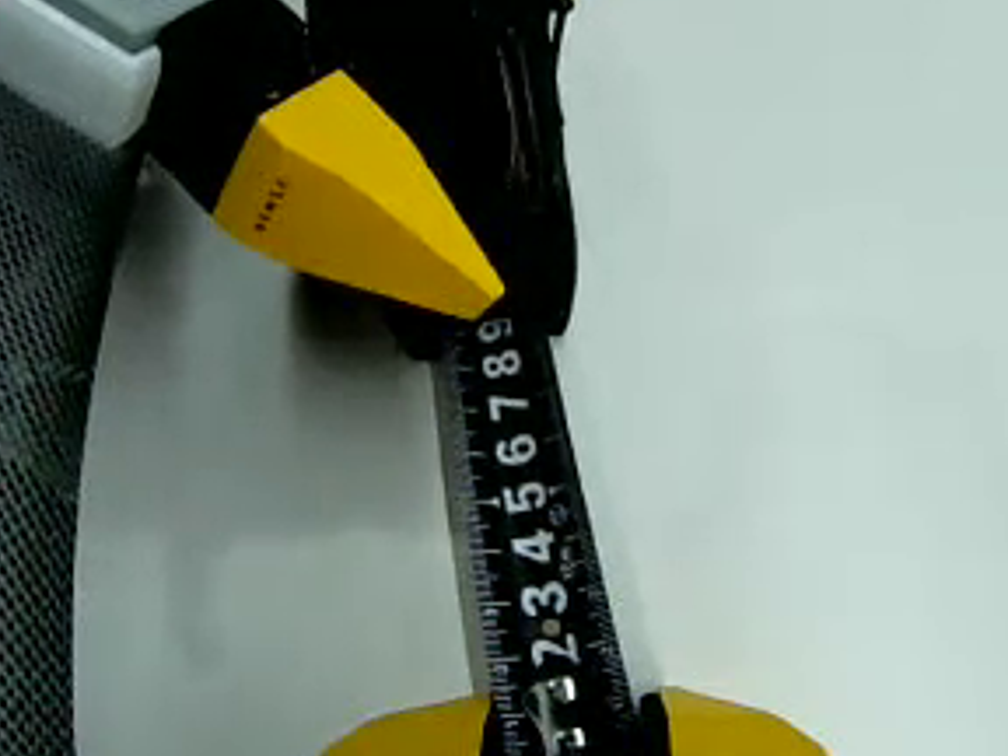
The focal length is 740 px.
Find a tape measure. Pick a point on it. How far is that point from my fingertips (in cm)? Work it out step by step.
Where the fingertips would meet: at (597, 664), depth ≈ 12.5 cm
Tape measure: at (561, 698), depth ≈ 10.6 cm
Forward = object depth − fingertip depth = 10.6 − 12.5 = -1.9 cm
Right of the fingertips ≈ -0.6 cm
Down from the fingertips ≈ -0.4 cm
Distance = √(forward² + right² + down²) = √((-1.9)² + (-0.6)² + (-0.4)²) = 2.0 cm
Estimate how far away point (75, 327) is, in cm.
19.6
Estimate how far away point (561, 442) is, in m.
0.130
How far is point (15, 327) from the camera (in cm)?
17.6
